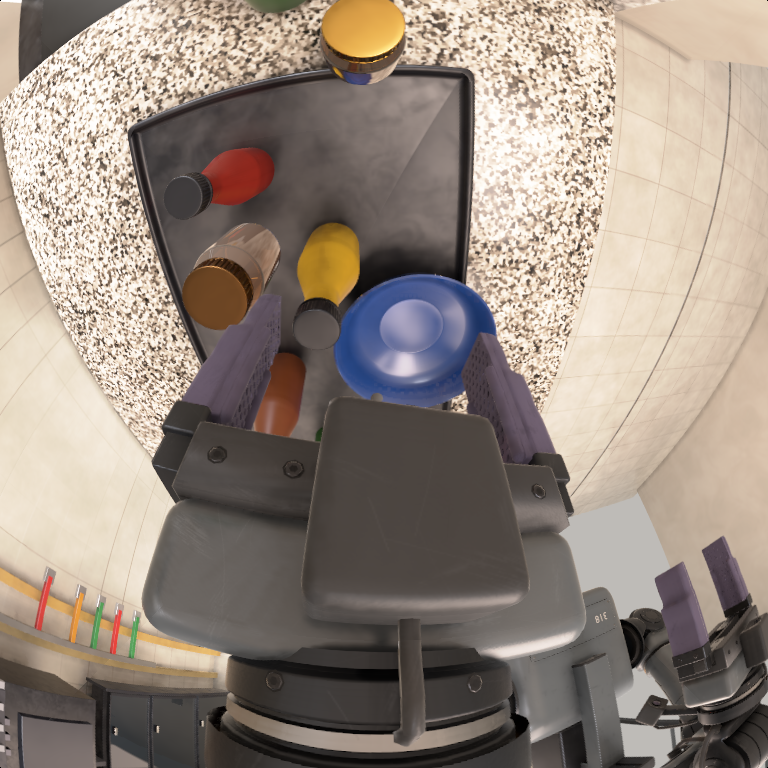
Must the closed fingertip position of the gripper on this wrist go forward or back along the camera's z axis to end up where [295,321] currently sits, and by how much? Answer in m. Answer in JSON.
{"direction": "forward", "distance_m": 0.025}

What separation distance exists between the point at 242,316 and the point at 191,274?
5.4 centimetres

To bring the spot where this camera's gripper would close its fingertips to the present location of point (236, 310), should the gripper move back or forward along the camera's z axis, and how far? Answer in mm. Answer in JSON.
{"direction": "forward", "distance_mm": 77}

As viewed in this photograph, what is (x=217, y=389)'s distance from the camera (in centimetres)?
9.1

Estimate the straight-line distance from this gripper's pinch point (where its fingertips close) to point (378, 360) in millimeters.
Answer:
242

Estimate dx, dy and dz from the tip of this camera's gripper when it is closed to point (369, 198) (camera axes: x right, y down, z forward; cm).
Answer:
(-1.1, -15.6, 12.5)

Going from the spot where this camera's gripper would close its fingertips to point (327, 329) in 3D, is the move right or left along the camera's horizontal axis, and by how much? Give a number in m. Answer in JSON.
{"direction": "left", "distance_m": 0.030}

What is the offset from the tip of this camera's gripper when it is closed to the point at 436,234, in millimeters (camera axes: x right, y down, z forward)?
(57, -131, 154)

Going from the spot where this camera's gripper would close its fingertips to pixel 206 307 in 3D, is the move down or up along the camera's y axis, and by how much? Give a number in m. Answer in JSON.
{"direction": "up", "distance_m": 0.038}

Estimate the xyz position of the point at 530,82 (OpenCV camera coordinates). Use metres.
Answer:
(0.146, -0.300, 0.202)

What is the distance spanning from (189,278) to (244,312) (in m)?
0.053

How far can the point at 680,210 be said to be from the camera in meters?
1.012

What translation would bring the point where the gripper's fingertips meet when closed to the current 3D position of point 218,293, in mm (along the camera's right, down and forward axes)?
(-124, -46, 65)

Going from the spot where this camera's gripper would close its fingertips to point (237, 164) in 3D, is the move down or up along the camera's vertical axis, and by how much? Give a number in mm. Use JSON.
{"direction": "up", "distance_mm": 134}

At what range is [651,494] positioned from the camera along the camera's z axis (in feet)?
9.628

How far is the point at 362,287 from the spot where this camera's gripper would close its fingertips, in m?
0.209

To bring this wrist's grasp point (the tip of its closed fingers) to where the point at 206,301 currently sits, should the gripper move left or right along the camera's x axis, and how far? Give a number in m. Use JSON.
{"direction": "left", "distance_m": 0.136}

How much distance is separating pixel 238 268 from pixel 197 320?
0.186 feet

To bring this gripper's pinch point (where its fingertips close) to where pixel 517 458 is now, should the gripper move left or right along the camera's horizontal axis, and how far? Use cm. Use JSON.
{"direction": "right", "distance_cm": 4.7}

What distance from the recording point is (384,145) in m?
0.246
